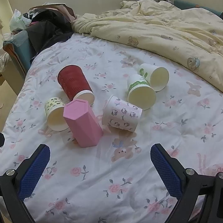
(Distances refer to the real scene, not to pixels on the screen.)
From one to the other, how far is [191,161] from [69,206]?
242 mm

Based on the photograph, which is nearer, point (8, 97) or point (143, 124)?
point (143, 124)

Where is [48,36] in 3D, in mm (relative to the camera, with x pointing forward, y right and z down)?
(816, -497, -611)

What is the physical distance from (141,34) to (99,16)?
0.843 meters

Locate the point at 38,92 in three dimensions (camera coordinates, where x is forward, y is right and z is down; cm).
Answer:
(41.0, -26.5, -6.9)

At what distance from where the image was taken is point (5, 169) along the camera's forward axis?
0.213 m

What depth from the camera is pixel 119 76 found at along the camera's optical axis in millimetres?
426

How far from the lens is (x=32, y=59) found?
58.5cm

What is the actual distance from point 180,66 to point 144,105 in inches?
9.25

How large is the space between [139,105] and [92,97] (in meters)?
0.122

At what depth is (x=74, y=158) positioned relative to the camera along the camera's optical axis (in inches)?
10.03

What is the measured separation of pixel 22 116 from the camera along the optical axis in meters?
0.342

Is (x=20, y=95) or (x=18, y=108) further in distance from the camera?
(x=20, y=95)

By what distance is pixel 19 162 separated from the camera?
0.782 ft

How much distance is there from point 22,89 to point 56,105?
296 millimetres

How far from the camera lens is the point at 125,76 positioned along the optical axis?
0.421 m

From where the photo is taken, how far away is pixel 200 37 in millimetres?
437

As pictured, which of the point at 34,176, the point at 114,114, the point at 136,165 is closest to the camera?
the point at 34,176

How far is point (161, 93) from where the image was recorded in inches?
13.42

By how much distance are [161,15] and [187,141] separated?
919mm

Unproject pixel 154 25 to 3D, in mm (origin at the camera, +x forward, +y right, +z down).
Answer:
(544, 235, -448)

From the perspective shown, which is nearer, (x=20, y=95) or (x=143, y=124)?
(x=143, y=124)

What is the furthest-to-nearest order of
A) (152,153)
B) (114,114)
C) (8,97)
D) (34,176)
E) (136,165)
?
(8,97)
(114,114)
(136,165)
(152,153)
(34,176)
